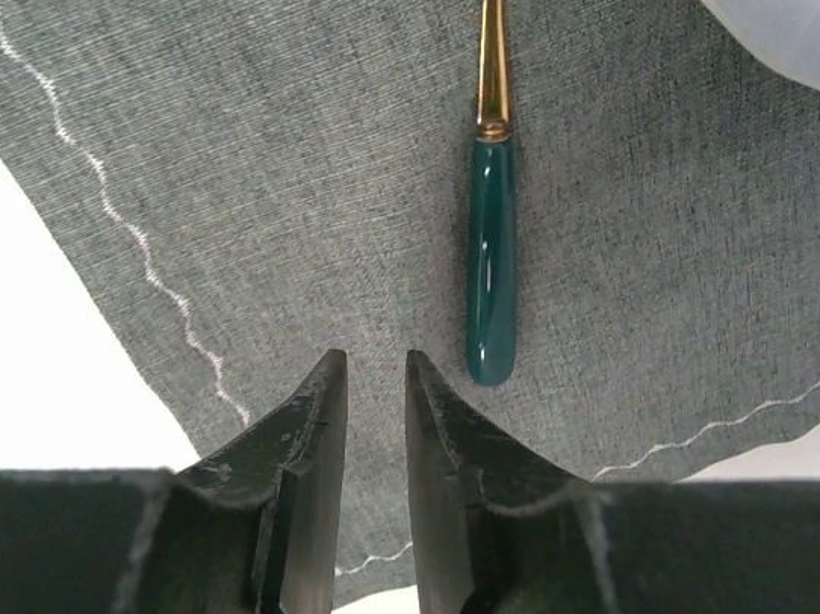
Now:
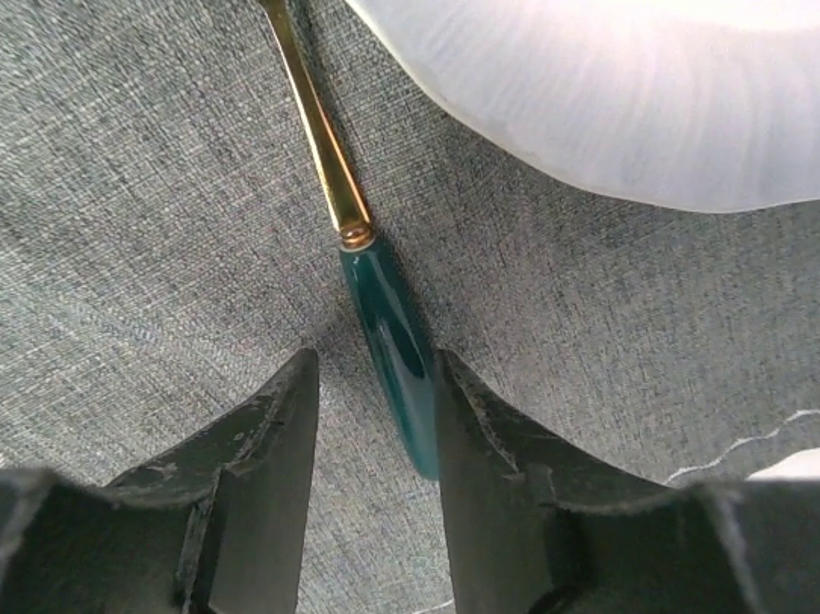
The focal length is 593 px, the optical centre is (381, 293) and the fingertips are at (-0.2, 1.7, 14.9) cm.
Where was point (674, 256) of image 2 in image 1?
[794, 185]
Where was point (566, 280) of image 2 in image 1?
[700, 197]
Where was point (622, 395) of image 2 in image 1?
[727, 318]
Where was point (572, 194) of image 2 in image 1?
[719, 114]
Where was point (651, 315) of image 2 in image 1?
[765, 239]
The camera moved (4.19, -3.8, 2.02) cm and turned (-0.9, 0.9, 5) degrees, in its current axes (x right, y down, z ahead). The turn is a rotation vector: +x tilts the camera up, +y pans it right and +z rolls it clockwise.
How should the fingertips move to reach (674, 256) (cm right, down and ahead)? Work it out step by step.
Match in image 1: (794, 185)
Lens distortion: small
Corrected for the turn = (794, 185) rotated by (0.9, -0.9, -5) degrees = (770, 142)
Disparity in y = 142 - 256 = -114 px
Pixels from centre = 142 - 293 = -151 px
Depth = (focal length * move down - pixels from centre * move ahead) / disparity = (593 * (-3.8) - (-151) * 2.02) / (-114) = (-2253.4 - (-305.02)) / (-114) = -1948.38 / (-114) = 17.1 cm
Right of the camera = (x - centre x) * depth / focal length = (674 - 381) * 17.1 / 593 = 8.4 cm
Down from the camera = (y - centre y) * depth / focal length = (256 - 293) * 17.1 / 593 = -1.1 cm
From the fingertips = (right, down, depth) - fingertips = (8.4, -1.1, 17.1) - (-0.2, 1.7, 14.9) = (8.6, -2.8, 2.2) cm
Would the fingertips close on that exact spot? no
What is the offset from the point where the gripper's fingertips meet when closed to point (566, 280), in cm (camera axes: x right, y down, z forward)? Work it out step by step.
Match in image 1: (700, 197)
Lens distortion: small
Corrected for the turn = (700, 197) rotated by (0.9, -0.9, -5) degrees = (679, 161)
Disparity in y = 161 - 280 = -119 px
Pixels from centre = 161 - 293 = -132 px
Depth = (focal length * move down - pixels from centre * move ahead) / disparity = (593 * (-3.8) - (-132) * 2.02) / (-119) = (-2253.4 - (-266.64)) / (-119) = -1986.76 / (-119) = 16.7 cm
Right of the camera = (x - centre x) * depth / focal length = (566 - 381) * 16.7 / 593 = 5.2 cm
Down from the camera = (y - centre y) * depth / focal length = (280 - 293) * 16.7 / 593 = -0.4 cm
From the fingertips = (right, down, depth) - fingertips = (5.2, -0.4, 16.7) - (-0.2, 1.7, 14.9) = (5.4, -2.1, 1.8) cm
Would the fingertips close on that exact spot? no
